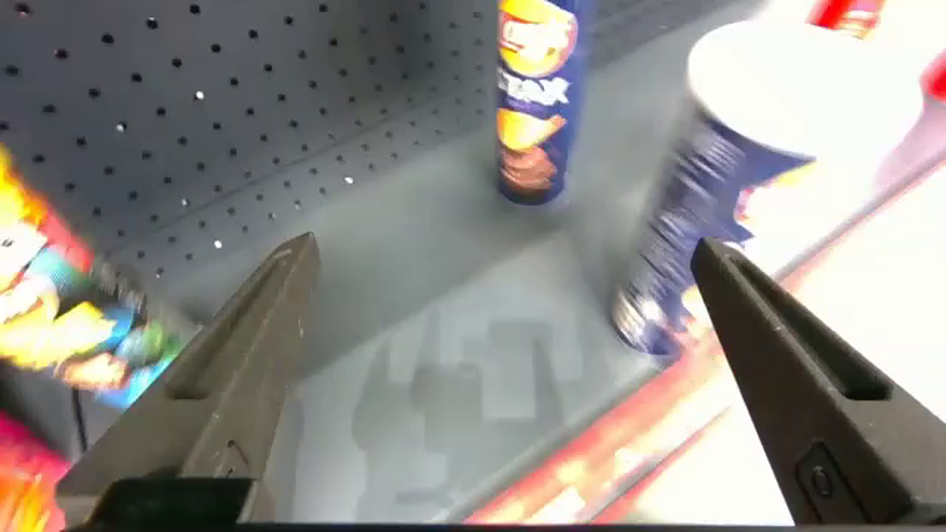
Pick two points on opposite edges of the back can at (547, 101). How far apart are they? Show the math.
Actual size ≈ 6.0 cm
Edge pixels: (498, 100), (581, 103)
Size in the image = √((581 − 498)² + (103 − 100)²) = 83 px
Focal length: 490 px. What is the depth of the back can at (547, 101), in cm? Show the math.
Distance from the camera = focal length × actual size / size in the image = 490 × 6.0 / 83 = 35.4 cm
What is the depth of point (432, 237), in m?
0.418
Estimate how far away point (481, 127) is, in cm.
49.5
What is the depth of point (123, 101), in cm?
30.5
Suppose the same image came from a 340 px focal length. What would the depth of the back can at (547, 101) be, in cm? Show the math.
Distance from the camera = focal length × actual size / size in the image = 340 × 6.0 / 83 = 24.6 cm
